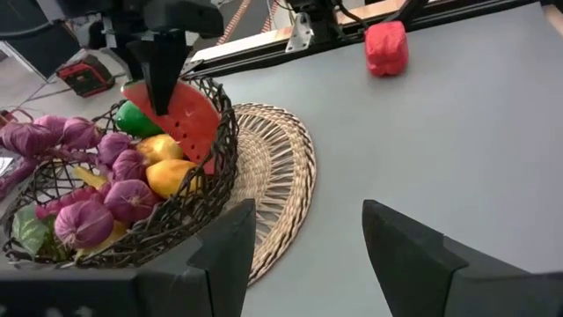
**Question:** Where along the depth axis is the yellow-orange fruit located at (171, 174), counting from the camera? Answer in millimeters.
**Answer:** ~360 mm

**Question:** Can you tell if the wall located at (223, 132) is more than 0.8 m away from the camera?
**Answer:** No

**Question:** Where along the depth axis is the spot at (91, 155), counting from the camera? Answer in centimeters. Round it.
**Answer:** ~40 cm

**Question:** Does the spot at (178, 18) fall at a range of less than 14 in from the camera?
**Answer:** Yes

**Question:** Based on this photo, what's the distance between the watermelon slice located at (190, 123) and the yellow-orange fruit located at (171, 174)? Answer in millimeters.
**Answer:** ~72 mm

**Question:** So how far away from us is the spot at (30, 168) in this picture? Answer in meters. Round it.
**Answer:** ~0.37 m

